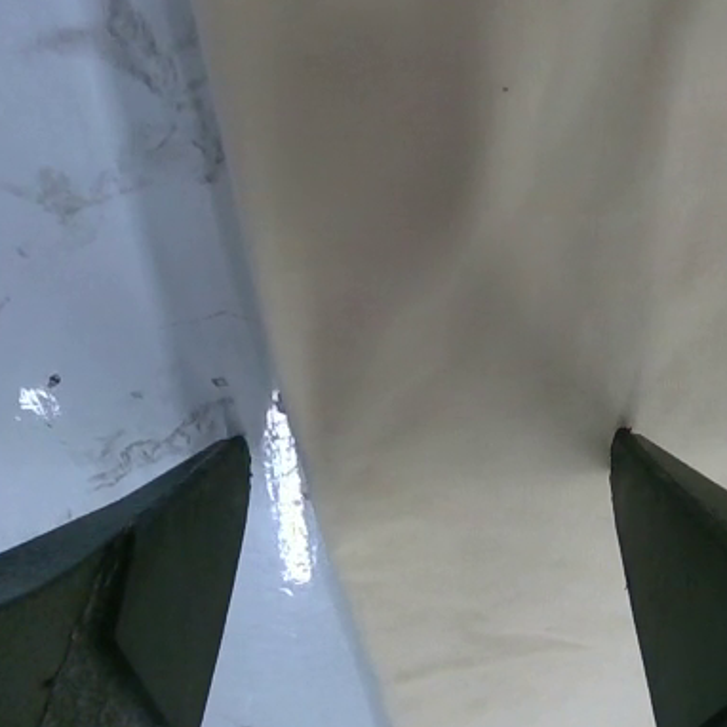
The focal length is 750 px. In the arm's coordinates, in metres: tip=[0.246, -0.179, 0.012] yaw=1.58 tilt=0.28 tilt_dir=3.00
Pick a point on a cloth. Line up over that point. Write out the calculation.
Cloth: pixel (659, 168)
Where the gripper would land: (425, 446)
Offset right in the picture ≈ 0.038 m
Offset up in the picture ≈ 0.058 m
Picture right, in the arm's axes = (cos(yaw), sin(yaw)) = (cos(1.58), sin(1.58)) = (-0.009, 1.000)
Picture up, in the arm's axes = (-sin(yaw), cos(yaw)) = (-1.000, -0.009)
Move = offset right · picture right + offset up · picture up = 0.038 · (-0.009, 1.000) + 0.058 · (-1.000, -0.009) = (-0.058, 0.037) m
Target = tip + move = (0.246, -0.179) + (-0.058, 0.037) = (0.188, -0.142) m
Length of the move = √((-0.058)² + 0.037²) = 0.069 m
Lined up already (within 0.02 m)? 0.069 ≥ 0.02, so no
